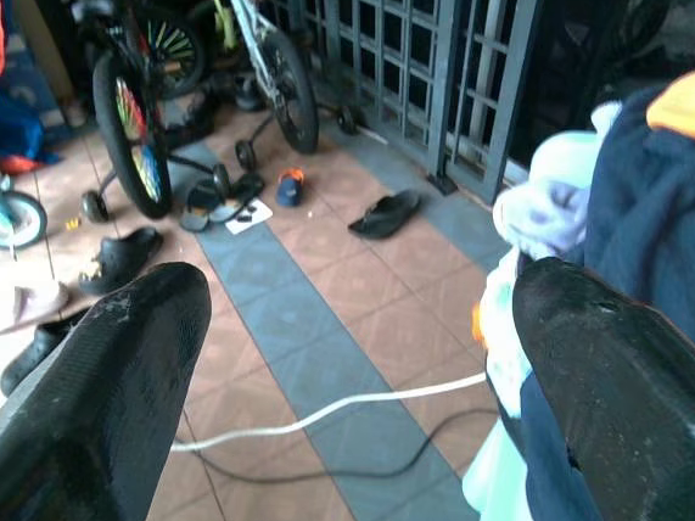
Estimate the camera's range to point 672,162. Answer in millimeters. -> 228 mm
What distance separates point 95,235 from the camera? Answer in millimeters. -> 1306 mm
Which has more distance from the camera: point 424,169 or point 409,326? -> point 424,169
